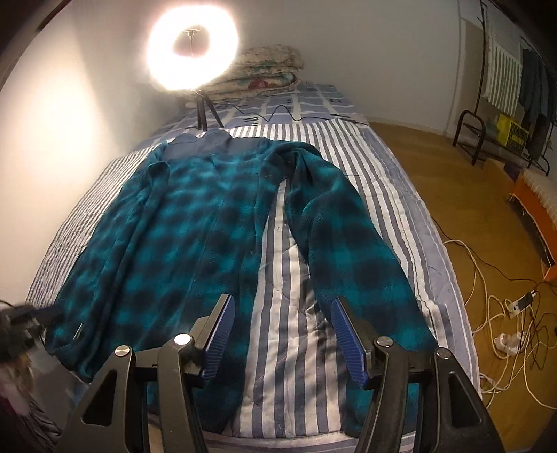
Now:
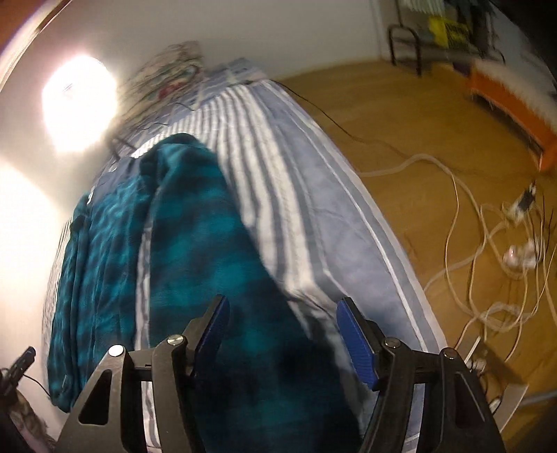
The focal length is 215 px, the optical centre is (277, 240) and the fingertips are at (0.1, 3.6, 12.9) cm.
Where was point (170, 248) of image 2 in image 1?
[336, 253]
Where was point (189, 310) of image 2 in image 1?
[359, 308]
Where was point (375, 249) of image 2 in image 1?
[455, 300]
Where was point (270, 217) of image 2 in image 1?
[402, 259]
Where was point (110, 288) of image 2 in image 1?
[219, 258]
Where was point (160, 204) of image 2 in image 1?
[326, 211]
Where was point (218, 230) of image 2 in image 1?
[383, 255]
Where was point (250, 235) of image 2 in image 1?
[401, 267]
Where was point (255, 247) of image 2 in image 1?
[405, 278]
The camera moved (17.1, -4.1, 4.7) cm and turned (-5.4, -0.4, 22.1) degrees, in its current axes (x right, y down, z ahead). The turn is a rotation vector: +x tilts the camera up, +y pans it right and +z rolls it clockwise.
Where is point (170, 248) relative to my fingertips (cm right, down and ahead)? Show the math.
Same point in image 1: (336, 253)
Lens distortion: too large to triangulate
Estimated depth ≈ 18.0 cm
Right of the camera ≈ -9.9 cm
Down from the camera ≈ 0.8 cm
Offset = (right, down, depth) − fingertips = (-9.9, 0.8, 18.0) − (0.1, 3.6, 12.9) = (-10.0, -2.8, 5.1) cm
Is that point where the fingertips would close? no
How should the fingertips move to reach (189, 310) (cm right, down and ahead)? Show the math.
Same point in image 1: (359, 308)
Lens distortion: too large to triangulate
Estimated depth ≈ 14.6 cm
Right of the camera ≈ -6.7 cm
Down from the camera ≈ 5.3 cm
Offset = (right, down, depth) − fingertips = (-6.7, 5.3, 14.6) − (0.1, 3.6, 12.9) = (-6.8, 1.7, 1.7) cm
Is that point where the fingertips would close? no
